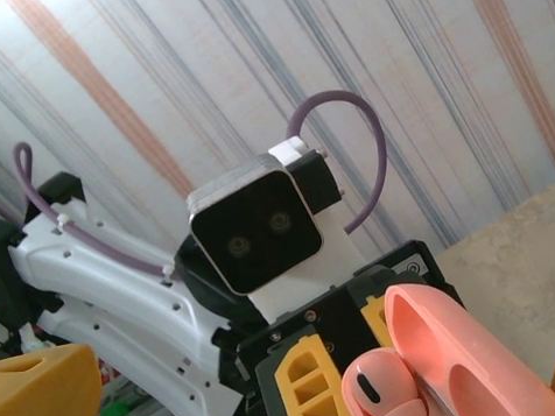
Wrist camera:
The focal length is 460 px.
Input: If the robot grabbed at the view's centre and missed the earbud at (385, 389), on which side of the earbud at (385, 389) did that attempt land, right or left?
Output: left
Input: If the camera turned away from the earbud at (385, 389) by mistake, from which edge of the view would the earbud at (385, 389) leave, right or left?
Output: right
